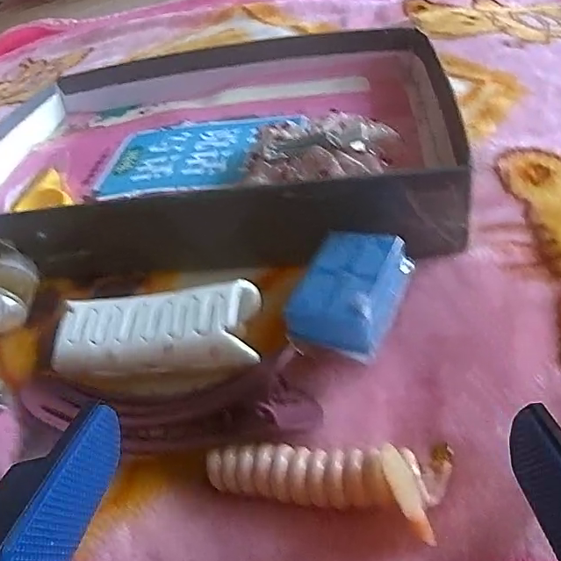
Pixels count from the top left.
1. Tell me: is the small blue box @ (346, 300) closer to or farther from the camera than the blue printed card?
closer
2. Check this for me: is the small blue box @ (346, 300) narrower than 20mm?
nope
3. Which way must the small blue box @ (346, 300) move to reach the blue printed card, left or right?
left
4. relative to the blue printed card, is the small blue box @ (346, 300) down or up in the photo
down
